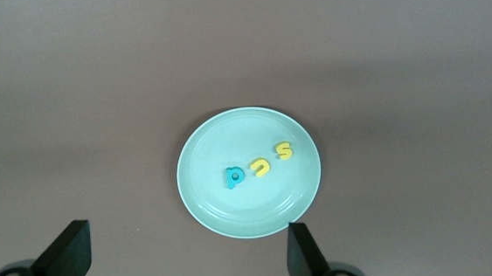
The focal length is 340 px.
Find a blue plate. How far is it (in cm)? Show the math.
Pixel: (239, 203)
Edges: (177, 172), (320, 172)
Size in the image = 320 − 177 = 143 px
Real size ≈ 19.7 cm
Depth = focal length × real size / size in the image = 340 × 19.7 / 143 = 46.8 cm
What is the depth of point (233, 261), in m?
0.530
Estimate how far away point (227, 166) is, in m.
0.481
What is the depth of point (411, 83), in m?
0.459
